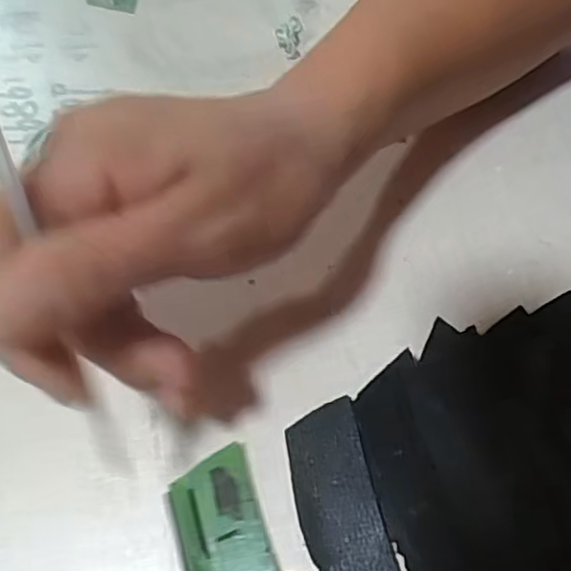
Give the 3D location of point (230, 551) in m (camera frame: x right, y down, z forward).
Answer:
(-0.017, 0.086, 0.208)

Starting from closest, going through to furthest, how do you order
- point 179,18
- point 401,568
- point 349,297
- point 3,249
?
point 3,249
point 401,568
point 349,297
point 179,18

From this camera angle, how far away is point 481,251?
26.1 centimetres

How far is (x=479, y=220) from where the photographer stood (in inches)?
10.56

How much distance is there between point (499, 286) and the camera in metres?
0.253

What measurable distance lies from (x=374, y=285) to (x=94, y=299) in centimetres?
13.0

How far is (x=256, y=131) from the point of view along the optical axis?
0.181 meters

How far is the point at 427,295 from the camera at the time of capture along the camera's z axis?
0.830 feet

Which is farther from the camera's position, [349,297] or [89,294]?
[349,297]

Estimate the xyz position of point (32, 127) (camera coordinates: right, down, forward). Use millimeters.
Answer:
(-122, -77, 311)

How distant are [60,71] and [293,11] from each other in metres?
0.125

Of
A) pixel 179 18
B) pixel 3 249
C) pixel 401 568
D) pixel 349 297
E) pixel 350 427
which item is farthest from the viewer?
pixel 179 18

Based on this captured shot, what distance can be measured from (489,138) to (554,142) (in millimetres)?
30

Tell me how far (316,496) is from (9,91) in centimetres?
24.9

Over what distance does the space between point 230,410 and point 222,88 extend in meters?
0.173

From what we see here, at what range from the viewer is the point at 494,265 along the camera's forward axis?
25.8 cm

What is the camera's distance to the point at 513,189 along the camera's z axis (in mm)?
275

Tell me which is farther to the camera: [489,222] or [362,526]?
[489,222]

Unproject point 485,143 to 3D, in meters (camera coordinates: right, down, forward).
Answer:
(0.093, -0.066, 0.289)

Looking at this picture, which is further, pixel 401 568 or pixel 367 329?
pixel 367 329

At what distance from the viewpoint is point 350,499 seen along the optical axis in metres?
0.216

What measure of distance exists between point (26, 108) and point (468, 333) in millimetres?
237

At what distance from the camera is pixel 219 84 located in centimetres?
32.4
